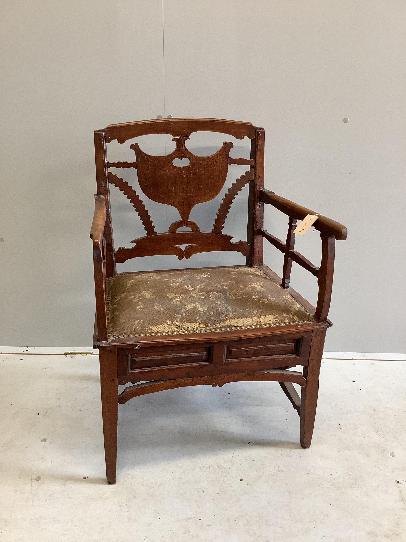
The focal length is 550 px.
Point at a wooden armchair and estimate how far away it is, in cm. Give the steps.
Position in the image: (204, 297)
Endpoints: (163, 118), (304, 446)
Span in the image = √((304 − 163)² + (446 − 118)²) = 357 px
Actual span ≈ 95.7 cm
Depth = focal length × actual span / span in the image = 550 × 95.7 / 357 = 147.4 cm
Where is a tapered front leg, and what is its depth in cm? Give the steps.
Position in the image: (109, 409)
Endpoints: (108, 349), (111, 483)
Span in the image = √((111 − 108)² + (483 − 349)²) = 134 px
Actual span ≈ 34.2 cm
Depth = focal length × actual span / span in the image = 550 × 34.2 / 134 = 140.4 cm
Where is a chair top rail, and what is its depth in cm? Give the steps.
Position in the image: (178, 128)
Endpoints: (95, 131), (257, 128)
Span in the image = √((257 − 95)² + (131 − 128)²) = 162 px
Actual span ≈ 47.5 cm
Depth = focal length × actual span / span in the image = 550 × 47.5 / 162 = 161.3 cm
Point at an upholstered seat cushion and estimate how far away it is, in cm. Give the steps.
Position in the image: (197, 301)
Endpoints: (108, 303), (296, 301)
Span in the image = √((296 − 108)² + (303 − 301)²) = 188 px
Actual span ≈ 49.9 cm
Depth = focal length × actual span / span in the image = 550 × 49.9 / 188 = 146.0 cm
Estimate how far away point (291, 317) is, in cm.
142.2
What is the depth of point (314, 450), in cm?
157.8
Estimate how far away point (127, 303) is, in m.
1.44
